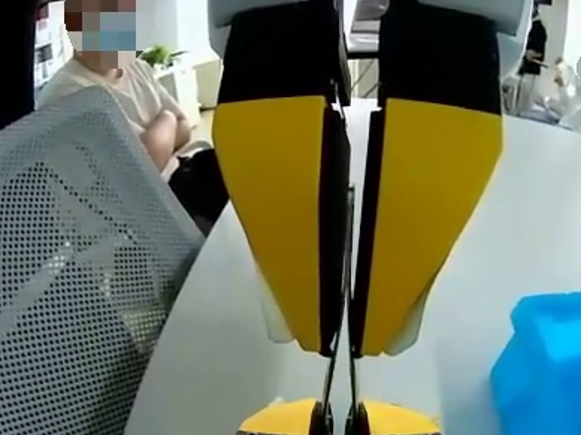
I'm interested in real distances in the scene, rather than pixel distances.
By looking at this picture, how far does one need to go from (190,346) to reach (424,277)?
159 mm

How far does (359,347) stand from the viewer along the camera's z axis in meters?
0.05

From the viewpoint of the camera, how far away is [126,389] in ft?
0.53

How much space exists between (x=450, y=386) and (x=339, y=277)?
120mm

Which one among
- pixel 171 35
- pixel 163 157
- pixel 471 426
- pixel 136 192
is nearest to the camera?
pixel 471 426

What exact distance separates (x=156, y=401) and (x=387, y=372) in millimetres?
125

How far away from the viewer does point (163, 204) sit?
233 millimetres

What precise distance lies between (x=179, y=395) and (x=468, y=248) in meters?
0.22

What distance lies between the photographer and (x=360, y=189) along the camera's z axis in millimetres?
303

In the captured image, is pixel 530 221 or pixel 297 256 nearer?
pixel 297 256

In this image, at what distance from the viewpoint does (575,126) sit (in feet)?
4.34

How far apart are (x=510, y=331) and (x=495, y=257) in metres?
0.07

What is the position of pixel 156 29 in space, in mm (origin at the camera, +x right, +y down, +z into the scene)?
(-2007, -2701, 3625)

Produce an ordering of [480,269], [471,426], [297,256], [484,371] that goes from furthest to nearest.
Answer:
1. [480,269]
2. [484,371]
3. [471,426]
4. [297,256]

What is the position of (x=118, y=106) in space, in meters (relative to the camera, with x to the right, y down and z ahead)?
(-0.136, -0.088, 0.210)

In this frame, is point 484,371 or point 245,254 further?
point 245,254

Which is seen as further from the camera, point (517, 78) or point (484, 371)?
point (517, 78)

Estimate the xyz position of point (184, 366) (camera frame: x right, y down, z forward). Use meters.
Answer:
(-0.062, 0.080, 0.155)

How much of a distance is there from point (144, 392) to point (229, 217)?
170 mm

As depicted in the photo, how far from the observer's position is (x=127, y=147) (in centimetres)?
21.2

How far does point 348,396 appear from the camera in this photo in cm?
13.2

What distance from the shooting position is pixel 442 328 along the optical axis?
0.16 metres

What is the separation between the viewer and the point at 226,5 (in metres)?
0.06
